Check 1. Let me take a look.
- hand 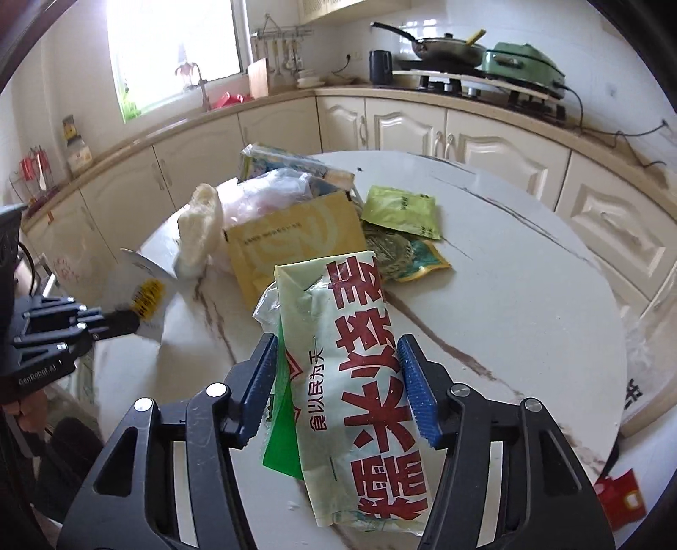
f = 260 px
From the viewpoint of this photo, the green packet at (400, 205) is 26 centimetres away.
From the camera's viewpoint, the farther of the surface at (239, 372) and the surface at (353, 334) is the surface at (353, 334).
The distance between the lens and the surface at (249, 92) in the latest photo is 134 centimetres.
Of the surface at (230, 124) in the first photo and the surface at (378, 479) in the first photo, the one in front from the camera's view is the surface at (378, 479) in the first photo.
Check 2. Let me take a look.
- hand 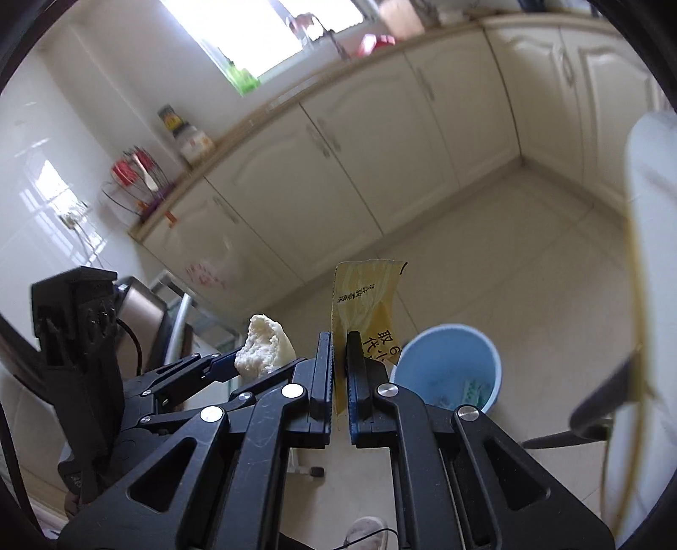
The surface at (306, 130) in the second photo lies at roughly 78 centimetres from the camera.
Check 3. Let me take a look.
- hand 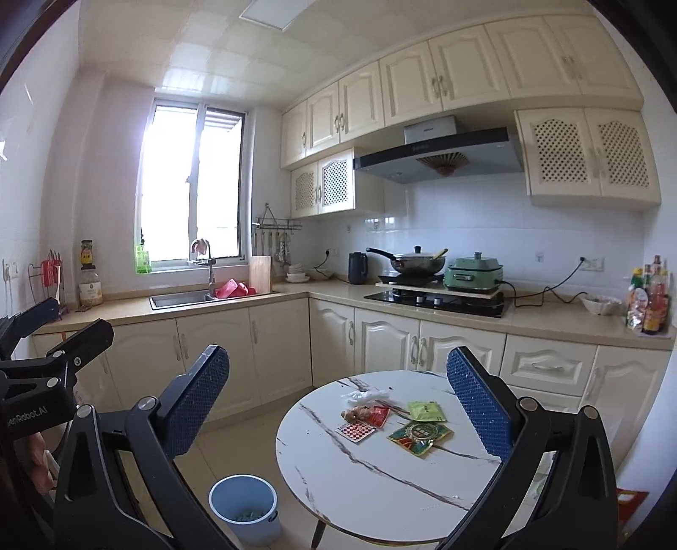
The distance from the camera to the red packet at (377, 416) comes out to 52 centimetres.
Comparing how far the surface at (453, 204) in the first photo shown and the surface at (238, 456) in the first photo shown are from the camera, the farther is the surface at (453, 204) in the first photo shown.
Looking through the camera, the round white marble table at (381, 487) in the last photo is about 31 centimetres away.
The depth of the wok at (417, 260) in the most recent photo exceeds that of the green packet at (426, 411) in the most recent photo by 79 centimetres.
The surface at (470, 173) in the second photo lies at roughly 99 centimetres from the camera.
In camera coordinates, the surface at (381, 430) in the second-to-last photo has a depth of 6 centimetres.
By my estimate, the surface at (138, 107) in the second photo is 89 centimetres from the camera.
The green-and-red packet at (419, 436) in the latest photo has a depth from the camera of 43 centimetres.
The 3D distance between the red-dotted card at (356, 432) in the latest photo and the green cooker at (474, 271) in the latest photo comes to 85 centimetres.
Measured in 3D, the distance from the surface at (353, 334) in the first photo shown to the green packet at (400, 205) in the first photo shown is 18 centimetres.
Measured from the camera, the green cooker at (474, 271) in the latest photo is 101 centimetres away.
